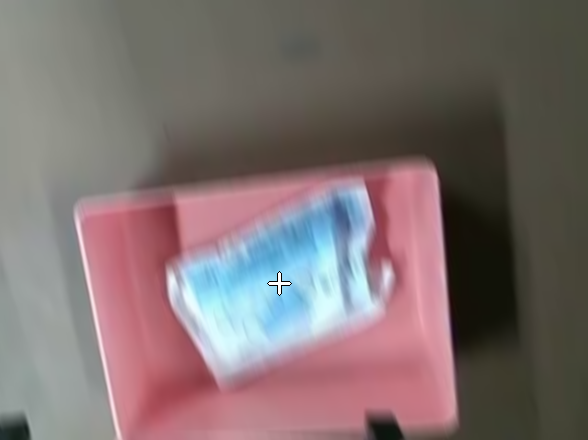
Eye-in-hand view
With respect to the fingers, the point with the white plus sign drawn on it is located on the right.
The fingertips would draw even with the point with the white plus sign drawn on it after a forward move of 423 mm.
